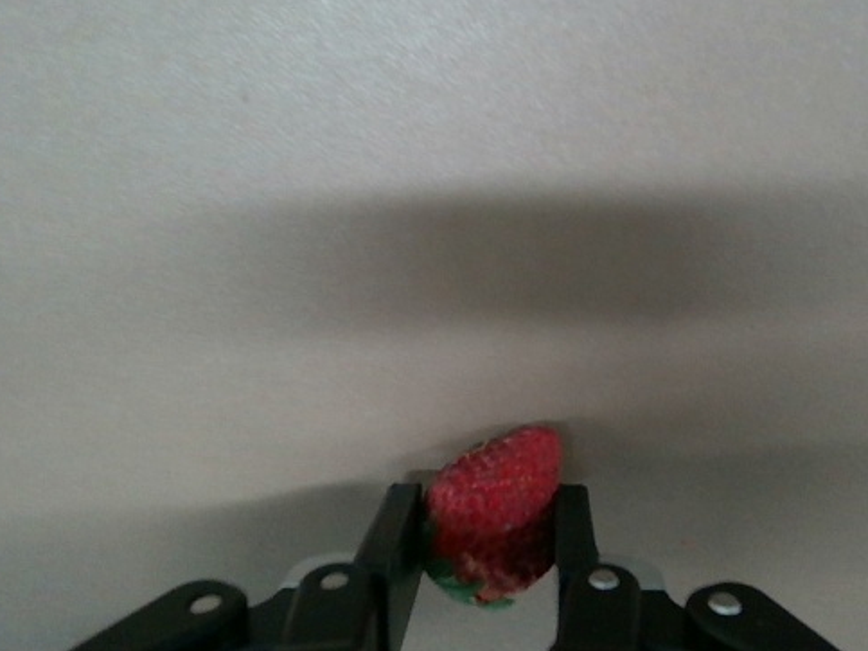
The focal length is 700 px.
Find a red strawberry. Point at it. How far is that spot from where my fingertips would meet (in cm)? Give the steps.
Where the fingertips would meet: at (484, 526), depth ≈ 16.4 cm
Red strawberry: at (493, 499), depth ≈ 14.0 cm
Forward = object depth − fingertip depth = 14.0 − 16.4 = -2.4 cm
Right of the fingertips ≈ 0.3 cm
Down from the fingertips ≈ -1.5 cm
Straight-line distance = √(forward² + right² + down²) = √((-2.4)² + 0.3² + (-1.5)²) = 2.8 cm
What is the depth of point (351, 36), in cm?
14.2
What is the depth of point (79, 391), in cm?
15.3
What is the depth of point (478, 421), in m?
0.158
